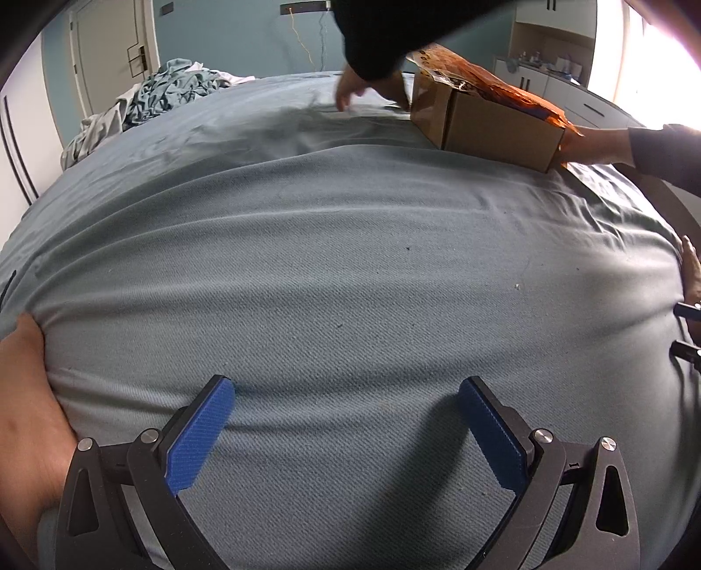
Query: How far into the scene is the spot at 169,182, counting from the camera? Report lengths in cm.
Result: 17.9 cm.
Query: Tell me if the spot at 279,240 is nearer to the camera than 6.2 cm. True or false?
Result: False.
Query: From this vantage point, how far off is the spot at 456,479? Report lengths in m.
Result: 0.078 m.
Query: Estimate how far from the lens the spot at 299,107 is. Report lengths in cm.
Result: 32.8 cm.
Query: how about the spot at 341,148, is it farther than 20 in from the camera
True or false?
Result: False.
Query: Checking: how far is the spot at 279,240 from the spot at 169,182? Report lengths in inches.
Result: 5.4 in.
